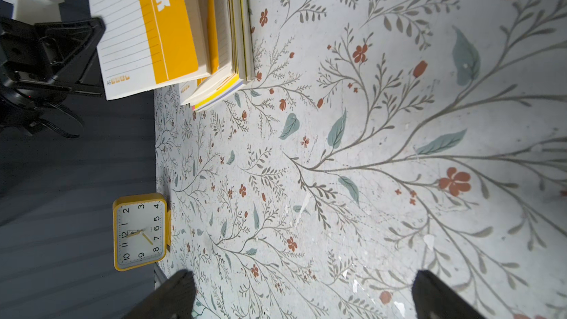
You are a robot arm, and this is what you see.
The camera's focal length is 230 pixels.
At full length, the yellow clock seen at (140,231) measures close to 6.1 inches.
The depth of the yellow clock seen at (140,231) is 20.2 inches.
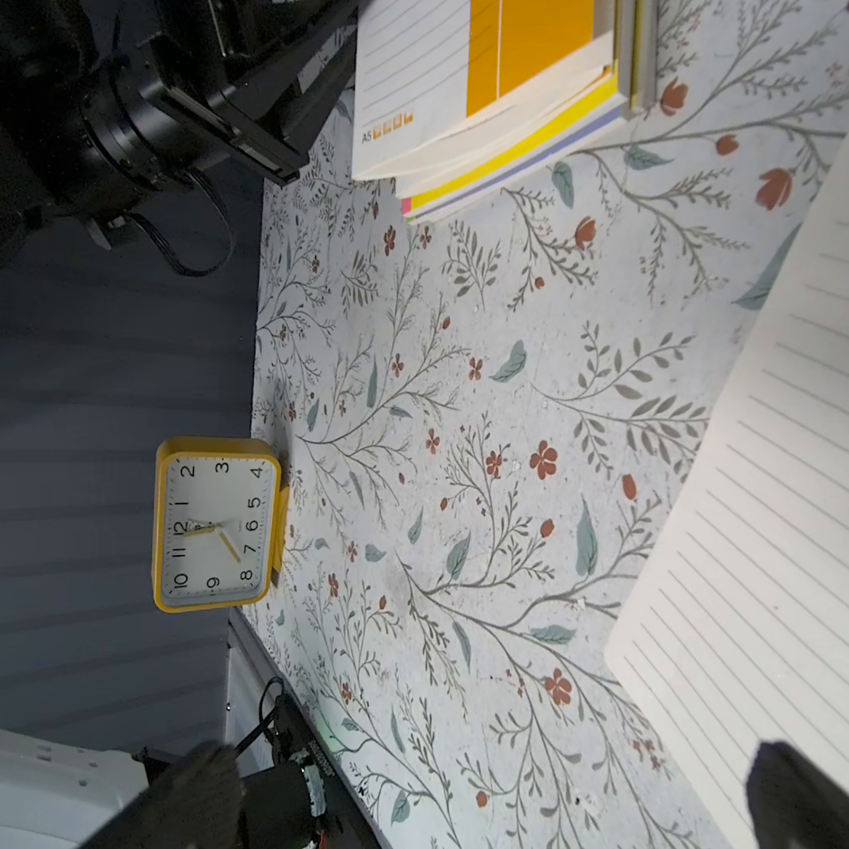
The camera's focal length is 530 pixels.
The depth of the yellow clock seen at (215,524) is 19.1 inches.
